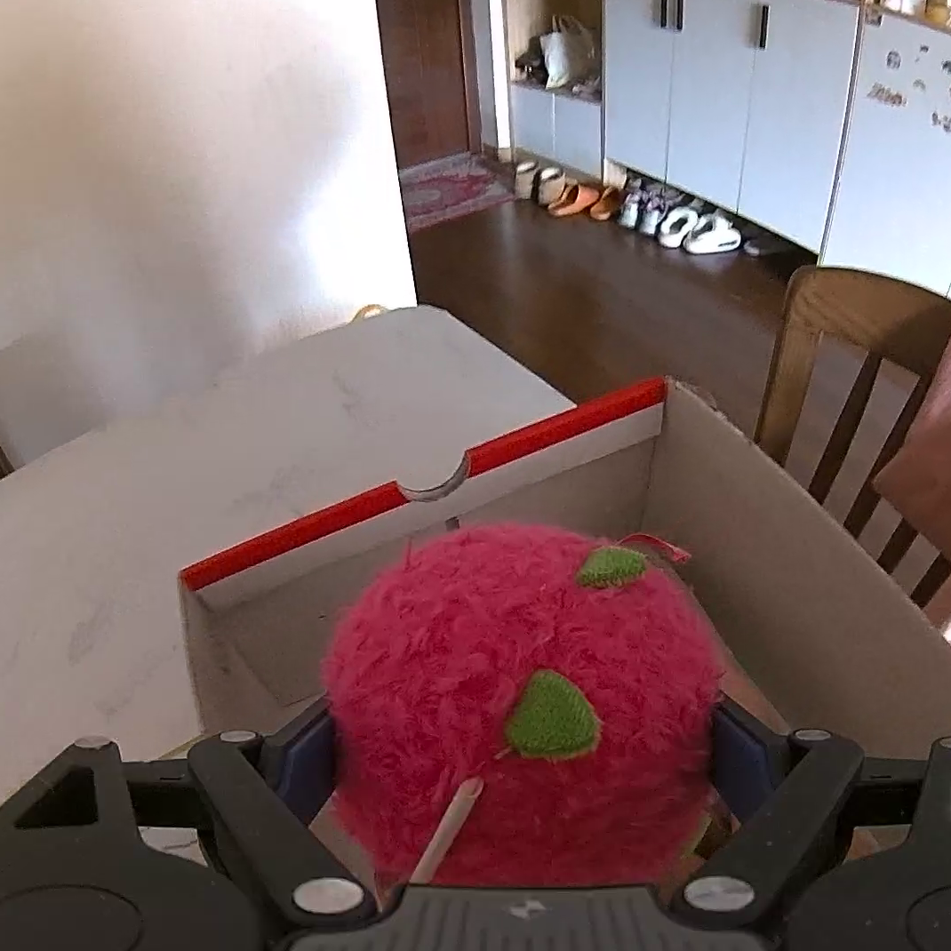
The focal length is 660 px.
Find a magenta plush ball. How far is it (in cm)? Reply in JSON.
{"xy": [430, 664], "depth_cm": 11.3}
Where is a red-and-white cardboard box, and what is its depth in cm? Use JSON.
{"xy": [820, 628], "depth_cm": 21.6}
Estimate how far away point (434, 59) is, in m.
2.24
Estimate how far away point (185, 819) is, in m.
0.08
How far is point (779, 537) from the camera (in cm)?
22.3
